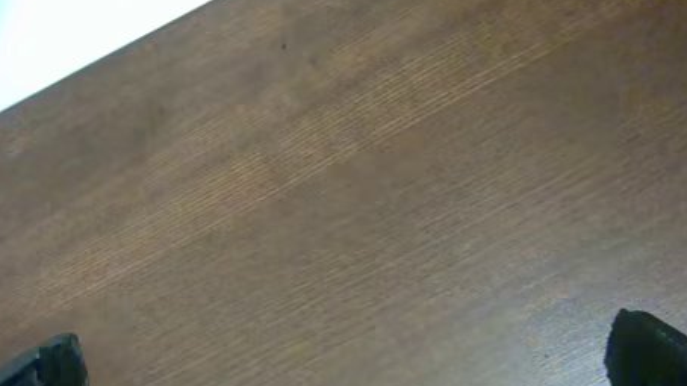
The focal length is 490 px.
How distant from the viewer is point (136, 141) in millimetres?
334

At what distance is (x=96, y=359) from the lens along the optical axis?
12.40 inches

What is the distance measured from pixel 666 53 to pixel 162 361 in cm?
38.4

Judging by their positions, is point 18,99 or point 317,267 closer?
point 317,267

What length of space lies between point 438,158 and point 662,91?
15.1cm

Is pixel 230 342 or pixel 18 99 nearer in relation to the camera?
pixel 230 342

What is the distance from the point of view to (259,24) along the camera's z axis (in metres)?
0.342

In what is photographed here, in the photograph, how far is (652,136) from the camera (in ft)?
1.047

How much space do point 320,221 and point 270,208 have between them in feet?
0.113

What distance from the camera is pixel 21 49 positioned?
331 mm

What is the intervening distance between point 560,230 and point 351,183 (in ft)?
0.441

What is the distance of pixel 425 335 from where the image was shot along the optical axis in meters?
0.309

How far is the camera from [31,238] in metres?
0.328

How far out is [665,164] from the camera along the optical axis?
316 millimetres

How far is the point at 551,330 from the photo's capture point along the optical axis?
0.306 m

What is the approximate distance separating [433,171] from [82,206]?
0.785 ft

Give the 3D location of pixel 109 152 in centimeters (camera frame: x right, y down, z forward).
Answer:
(-16.3, -2.8, 33.4)

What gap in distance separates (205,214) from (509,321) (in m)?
0.206

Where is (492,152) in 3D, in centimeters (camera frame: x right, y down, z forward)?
(9.6, -2.7, 32.2)

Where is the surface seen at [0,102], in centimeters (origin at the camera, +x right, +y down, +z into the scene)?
(-24.7, -6.5, 34.0)
